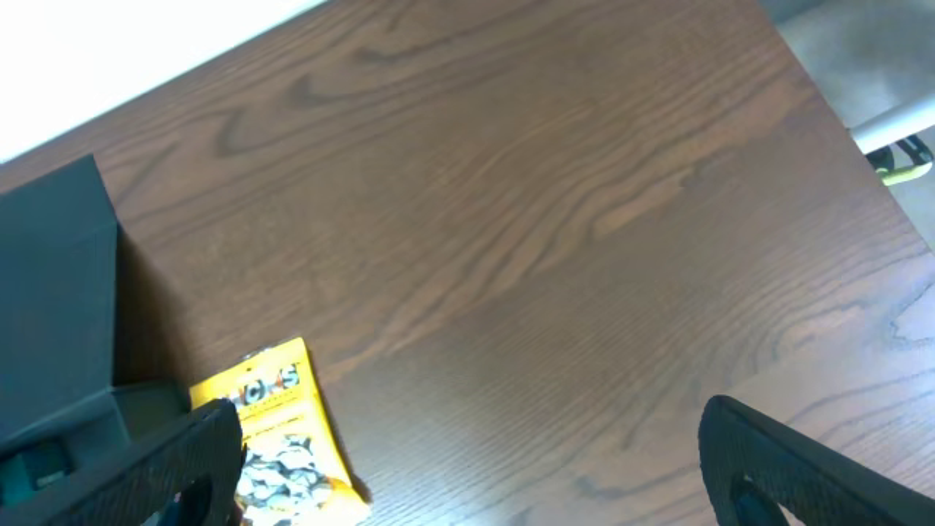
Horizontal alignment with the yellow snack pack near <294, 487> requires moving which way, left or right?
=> Left.
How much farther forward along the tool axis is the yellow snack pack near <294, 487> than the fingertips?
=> ~21.6 cm.
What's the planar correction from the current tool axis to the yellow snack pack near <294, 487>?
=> Left by 14.7 cm, then down by 27.6 cm.
